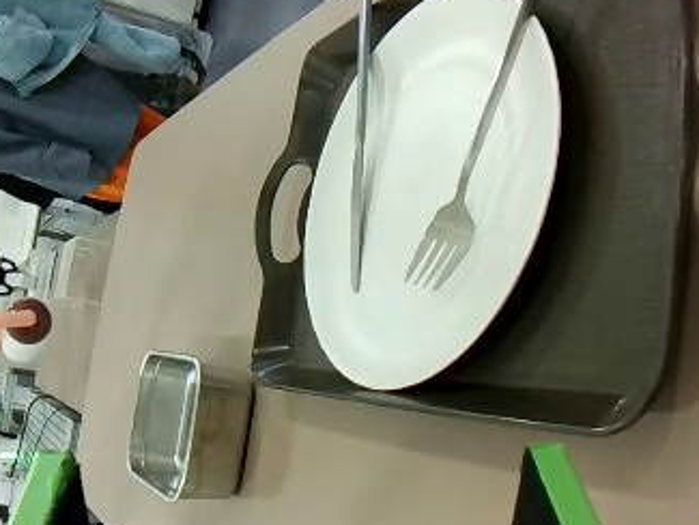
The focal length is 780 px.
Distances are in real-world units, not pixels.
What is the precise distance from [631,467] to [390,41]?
13.47 inches

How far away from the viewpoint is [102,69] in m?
2.086

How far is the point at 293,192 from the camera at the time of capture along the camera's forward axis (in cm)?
66.0

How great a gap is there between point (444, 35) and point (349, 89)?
0.107 metres

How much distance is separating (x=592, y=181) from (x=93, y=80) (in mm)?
1928

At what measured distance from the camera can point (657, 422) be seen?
1.032ft

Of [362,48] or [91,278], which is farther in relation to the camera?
[91,278]

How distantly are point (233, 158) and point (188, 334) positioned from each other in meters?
0.200

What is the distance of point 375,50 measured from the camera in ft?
1.823

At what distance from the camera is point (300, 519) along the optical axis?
55.1cm

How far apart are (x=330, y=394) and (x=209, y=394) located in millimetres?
159

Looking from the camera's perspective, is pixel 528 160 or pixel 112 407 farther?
pixel 112 407

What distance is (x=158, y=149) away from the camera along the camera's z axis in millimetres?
1160

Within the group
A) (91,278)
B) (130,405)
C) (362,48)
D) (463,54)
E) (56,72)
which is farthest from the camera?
(91,278)

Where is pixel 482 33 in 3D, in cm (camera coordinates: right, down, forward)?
(8.2, -13.8, 45.7)

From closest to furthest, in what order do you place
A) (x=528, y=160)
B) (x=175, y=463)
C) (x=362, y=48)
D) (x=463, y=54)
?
(x=528, y=160)
(x=463, y=54)
(x=362, y=48)
(x=175, y=463)

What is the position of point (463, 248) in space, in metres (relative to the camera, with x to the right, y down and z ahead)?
(0.062, -0.008, 0.421)

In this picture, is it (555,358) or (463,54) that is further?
(463,54)

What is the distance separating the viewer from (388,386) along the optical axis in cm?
44.5

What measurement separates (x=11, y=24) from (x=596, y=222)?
1.883m

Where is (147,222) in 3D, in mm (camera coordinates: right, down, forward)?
(-294, -58, 1113)

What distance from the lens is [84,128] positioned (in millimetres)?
2032

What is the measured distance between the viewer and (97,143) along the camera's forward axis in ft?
6.777
